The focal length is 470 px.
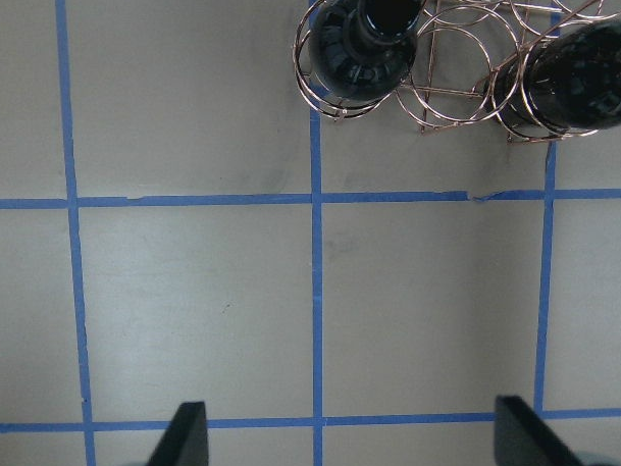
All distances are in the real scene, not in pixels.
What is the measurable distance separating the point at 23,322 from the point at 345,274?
335 mm

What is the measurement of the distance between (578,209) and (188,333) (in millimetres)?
424

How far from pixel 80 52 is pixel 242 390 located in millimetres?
375

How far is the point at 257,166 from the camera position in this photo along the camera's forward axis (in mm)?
475

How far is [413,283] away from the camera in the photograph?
49.2cm

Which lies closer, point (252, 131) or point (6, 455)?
point (252, 131)

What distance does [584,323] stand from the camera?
1.643ft

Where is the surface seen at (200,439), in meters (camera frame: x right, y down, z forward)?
(-0.032, 0.060, 0.137)

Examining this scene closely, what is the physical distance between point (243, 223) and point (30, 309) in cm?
23.7

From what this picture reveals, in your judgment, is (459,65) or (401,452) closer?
(459,65)

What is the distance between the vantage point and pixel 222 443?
0.51m

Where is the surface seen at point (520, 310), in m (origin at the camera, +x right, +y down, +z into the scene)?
(0.221, 0.082, 0.498)

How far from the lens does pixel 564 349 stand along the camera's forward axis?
50.4 cm

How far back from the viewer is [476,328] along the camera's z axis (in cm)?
49.9

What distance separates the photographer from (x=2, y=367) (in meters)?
0.49

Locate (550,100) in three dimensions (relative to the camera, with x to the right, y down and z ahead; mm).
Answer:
(169, -94, 335)

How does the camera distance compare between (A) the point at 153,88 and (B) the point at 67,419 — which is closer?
(A) the point at 153,88

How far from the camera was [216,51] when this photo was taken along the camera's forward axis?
46.2 centimetres

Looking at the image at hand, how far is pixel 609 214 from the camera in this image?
0.49 m

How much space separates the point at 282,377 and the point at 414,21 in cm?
38.6

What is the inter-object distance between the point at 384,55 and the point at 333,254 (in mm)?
242
